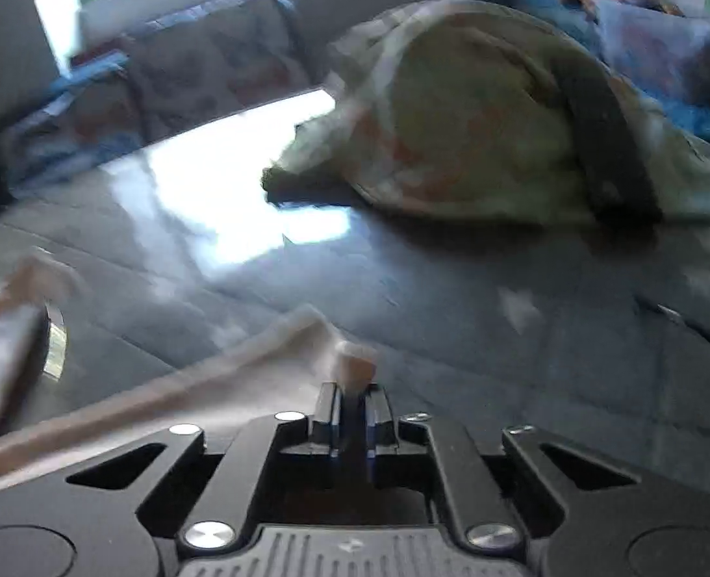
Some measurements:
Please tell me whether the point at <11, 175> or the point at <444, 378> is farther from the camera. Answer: the point at <11, 175>
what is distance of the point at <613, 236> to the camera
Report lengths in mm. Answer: 239 mm
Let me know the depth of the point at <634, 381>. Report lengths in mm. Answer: 170 mm
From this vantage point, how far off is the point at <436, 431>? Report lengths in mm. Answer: 93 mm
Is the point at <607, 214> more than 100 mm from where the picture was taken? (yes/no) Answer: yes
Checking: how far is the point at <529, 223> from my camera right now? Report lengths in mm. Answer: 263 mm
